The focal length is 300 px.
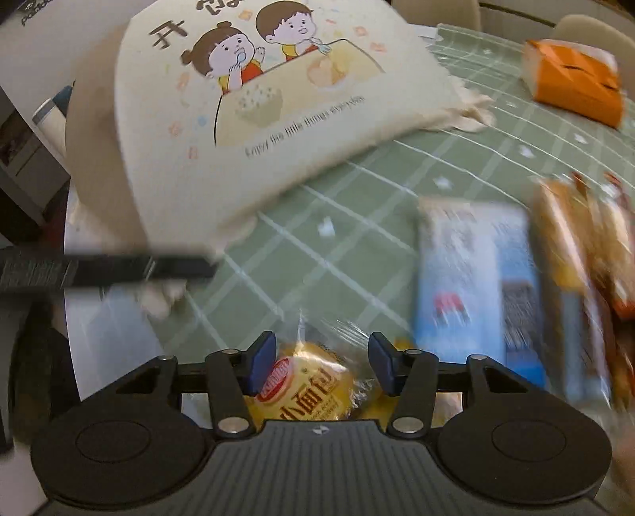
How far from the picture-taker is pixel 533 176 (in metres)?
0.212

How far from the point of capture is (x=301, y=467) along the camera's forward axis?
4.5cm

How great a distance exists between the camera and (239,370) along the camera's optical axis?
92 mm

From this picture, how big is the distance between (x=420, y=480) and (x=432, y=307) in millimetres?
138

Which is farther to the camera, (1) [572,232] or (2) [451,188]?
(2) [451,188]

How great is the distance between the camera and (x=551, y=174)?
209mm

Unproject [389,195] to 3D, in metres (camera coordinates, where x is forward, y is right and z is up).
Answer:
(0.237, 0.057, 0.061)

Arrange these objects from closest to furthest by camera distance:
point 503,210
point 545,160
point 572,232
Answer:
point 572,232 → point 503,210 → point 545,160

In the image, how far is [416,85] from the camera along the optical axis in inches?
9.57

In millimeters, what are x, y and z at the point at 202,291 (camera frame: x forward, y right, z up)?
(234, -100, -19)

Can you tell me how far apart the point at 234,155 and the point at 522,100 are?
35.9cm

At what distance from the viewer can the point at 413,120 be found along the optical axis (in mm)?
257

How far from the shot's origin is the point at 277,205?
0.854 ft

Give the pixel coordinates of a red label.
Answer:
[274,380]

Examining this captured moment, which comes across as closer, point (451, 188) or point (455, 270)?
point (455, 270)

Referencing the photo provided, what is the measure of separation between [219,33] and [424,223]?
0.236m

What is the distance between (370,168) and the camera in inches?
10.20

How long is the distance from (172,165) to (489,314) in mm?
254
